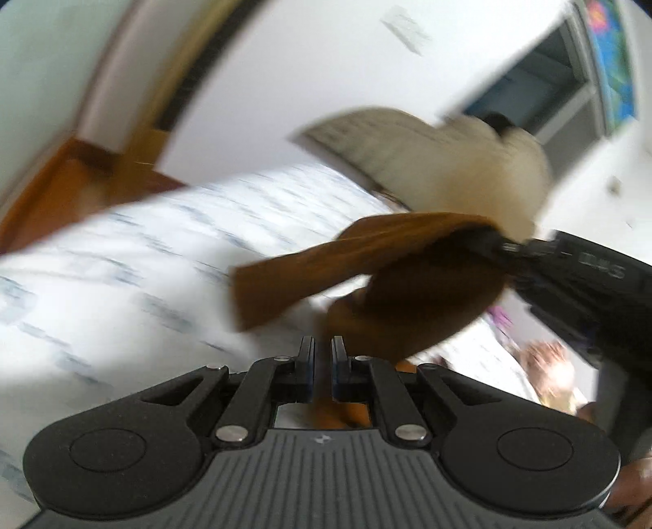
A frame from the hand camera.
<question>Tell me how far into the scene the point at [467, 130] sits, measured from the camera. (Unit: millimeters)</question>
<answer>about 1067 millimeters</answer>
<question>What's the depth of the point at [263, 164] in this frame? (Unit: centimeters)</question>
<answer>about 105.5 centimeters</answer>
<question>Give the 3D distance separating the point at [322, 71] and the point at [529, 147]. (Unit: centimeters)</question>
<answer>about 109.8 centimeters</answer>
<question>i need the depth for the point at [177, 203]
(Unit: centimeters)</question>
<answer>about 25.9 centimeters</answer>
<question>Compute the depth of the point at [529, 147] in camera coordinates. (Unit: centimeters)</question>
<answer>about 119.0 centimeters</answer>
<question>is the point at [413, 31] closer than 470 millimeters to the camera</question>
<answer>no</answer>
